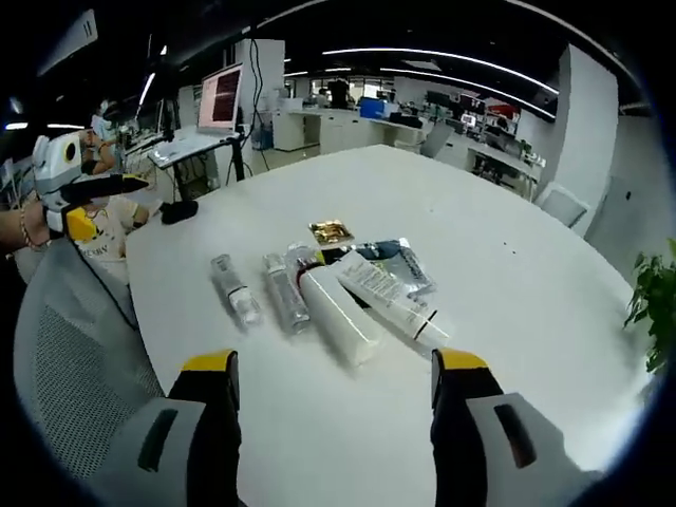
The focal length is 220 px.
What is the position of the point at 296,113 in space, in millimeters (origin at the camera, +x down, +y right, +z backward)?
(-2330, -637, -3134)

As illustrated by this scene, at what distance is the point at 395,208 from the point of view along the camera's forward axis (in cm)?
49.3

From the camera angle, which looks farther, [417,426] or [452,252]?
[452,252]

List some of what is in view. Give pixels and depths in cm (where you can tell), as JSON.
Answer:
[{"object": "gold packet", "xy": [331, 231], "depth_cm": 40.6}, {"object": "black-capped tube", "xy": [397, 302], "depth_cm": 25.1}, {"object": "thick white tube", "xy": [336, 308], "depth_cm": 22.9}, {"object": "small clear bottle", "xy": [235, 288]}, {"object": "sachet", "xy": [397, 261], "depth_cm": 34.3}]

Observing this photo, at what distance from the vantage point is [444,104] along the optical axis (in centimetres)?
417.4

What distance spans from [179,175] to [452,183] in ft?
5.59

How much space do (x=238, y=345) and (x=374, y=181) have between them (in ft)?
1.83

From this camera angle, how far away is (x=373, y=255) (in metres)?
0.35

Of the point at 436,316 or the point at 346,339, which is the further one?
the point at 436,316

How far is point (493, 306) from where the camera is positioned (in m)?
0.28

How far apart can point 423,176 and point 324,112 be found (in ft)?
9.35

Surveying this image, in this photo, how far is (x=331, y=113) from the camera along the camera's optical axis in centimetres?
265.3

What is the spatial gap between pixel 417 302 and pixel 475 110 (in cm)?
533.4

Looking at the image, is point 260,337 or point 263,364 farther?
point 260,337

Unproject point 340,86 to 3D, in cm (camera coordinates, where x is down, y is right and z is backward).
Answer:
(-346.7, 12.2, -365.0)

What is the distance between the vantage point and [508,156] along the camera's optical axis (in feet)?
6.61

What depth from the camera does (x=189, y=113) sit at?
3.79 m

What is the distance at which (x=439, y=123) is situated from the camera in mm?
1752
